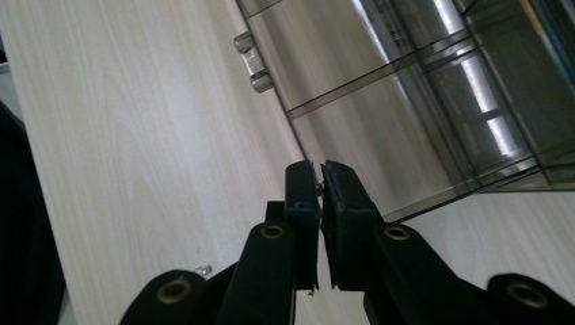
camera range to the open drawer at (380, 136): 19.7 centimeters
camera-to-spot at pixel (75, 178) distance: 20.8 centimeters
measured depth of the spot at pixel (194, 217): 20.0 centimeters
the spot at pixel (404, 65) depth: 20.0 centimeters
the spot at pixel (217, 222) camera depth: 19.9 centimeters
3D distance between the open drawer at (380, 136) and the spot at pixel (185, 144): 13.4 centimeters
